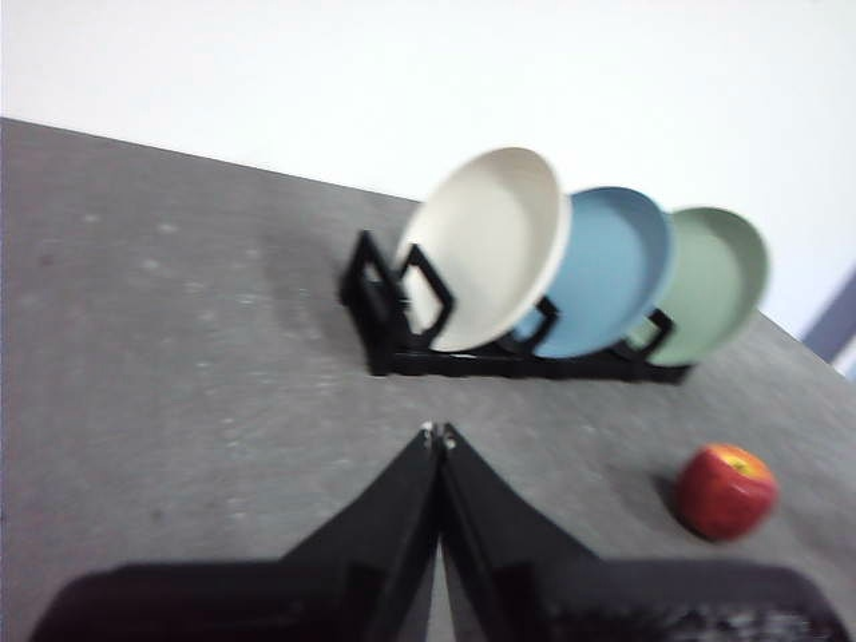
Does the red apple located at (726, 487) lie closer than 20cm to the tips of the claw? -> no
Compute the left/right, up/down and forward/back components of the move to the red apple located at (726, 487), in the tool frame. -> 22.4cm right; 21.4cm down; 28.3cm forward
